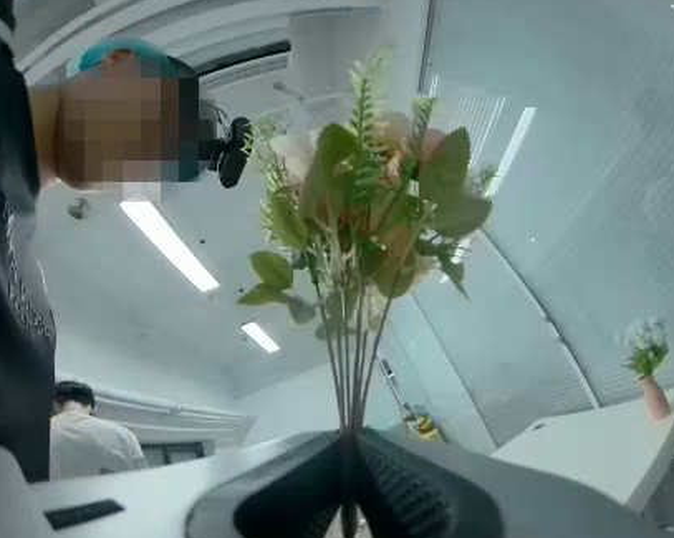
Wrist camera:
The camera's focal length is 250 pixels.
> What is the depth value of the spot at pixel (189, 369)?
Its depth is about 10.4ft.
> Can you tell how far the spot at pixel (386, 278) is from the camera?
It's about 0.4ft away.
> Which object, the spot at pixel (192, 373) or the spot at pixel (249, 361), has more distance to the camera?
The farther one is the spot at pixel (249, 361).
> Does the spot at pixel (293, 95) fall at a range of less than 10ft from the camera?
Yes.
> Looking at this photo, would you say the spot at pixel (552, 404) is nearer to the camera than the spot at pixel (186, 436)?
Yes.
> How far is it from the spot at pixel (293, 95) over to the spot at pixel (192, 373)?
Estimated: 12.0ft.
